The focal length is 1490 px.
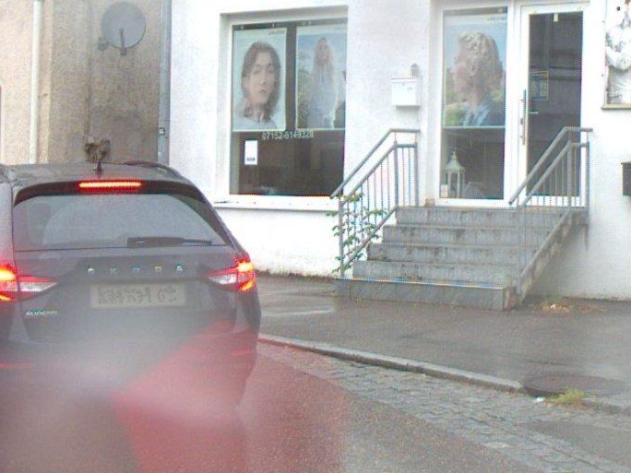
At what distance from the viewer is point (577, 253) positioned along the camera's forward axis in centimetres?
1642

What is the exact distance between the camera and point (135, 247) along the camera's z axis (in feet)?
27.0

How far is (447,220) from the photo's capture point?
55.0 ft

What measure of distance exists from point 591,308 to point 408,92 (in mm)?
3865

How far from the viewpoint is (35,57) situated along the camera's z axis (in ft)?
72.6

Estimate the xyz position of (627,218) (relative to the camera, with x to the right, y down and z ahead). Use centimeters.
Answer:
(340, -19, 1603)

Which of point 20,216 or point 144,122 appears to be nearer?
point 20,216

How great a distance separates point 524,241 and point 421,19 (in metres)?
3.70

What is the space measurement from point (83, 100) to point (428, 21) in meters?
6.79

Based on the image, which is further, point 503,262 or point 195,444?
point 503,262

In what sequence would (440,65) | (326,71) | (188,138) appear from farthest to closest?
(188,138) > (326,71) > (440,65)

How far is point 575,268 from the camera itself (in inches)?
645

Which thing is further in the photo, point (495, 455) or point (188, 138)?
point (188, 138)

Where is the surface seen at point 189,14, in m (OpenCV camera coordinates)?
(-1.68, -2.84, 20.01)

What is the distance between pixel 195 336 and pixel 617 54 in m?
9.04

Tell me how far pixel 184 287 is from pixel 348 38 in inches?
421

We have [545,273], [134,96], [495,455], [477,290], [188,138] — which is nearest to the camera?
[495,455]

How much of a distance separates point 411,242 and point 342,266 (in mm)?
2034

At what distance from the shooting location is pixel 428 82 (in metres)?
17.6

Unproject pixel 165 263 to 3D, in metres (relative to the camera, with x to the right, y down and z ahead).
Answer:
(-0.82, 0.14, 8.24)

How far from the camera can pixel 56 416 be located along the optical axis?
818cm

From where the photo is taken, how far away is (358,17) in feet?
59.8

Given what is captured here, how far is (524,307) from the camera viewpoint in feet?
49.4
